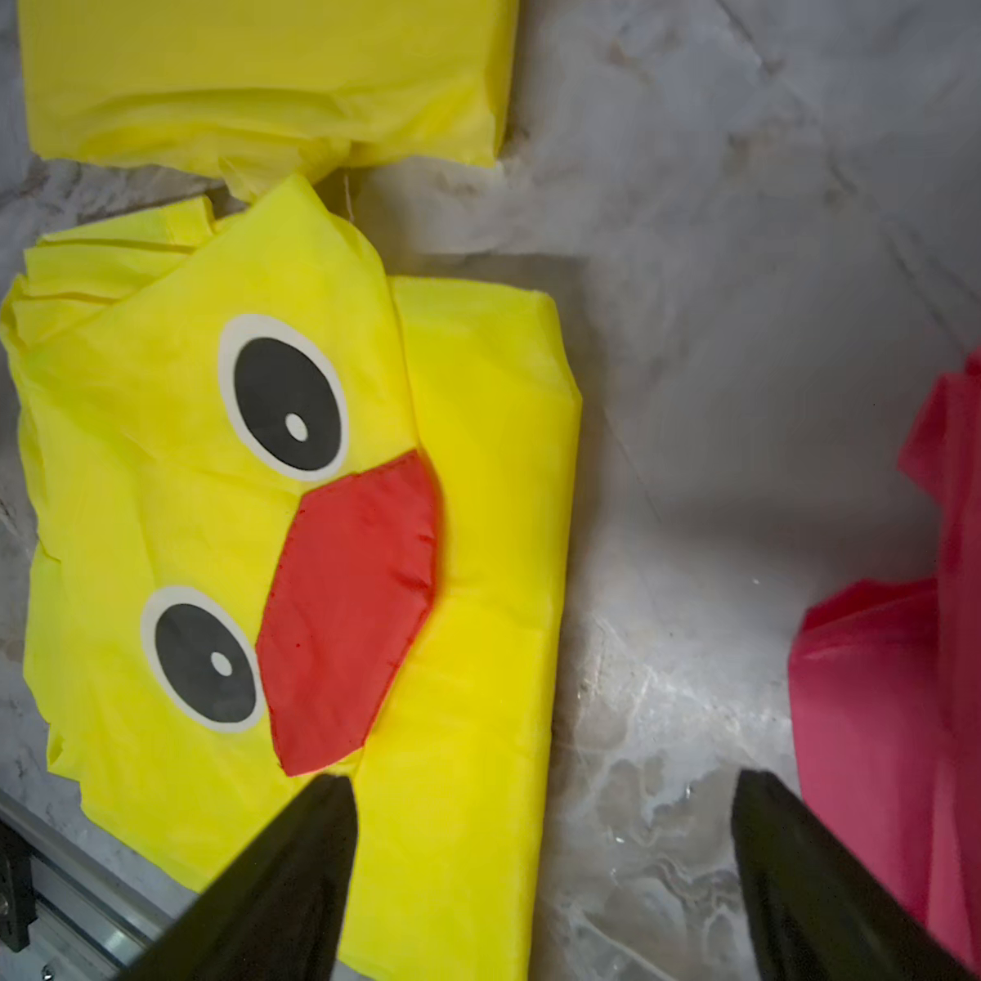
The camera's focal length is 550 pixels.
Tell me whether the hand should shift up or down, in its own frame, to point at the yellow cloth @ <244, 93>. Up.
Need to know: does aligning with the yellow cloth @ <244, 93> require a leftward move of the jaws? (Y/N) Y.
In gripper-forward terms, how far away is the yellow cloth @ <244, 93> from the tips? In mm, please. Approximately 139 mm.
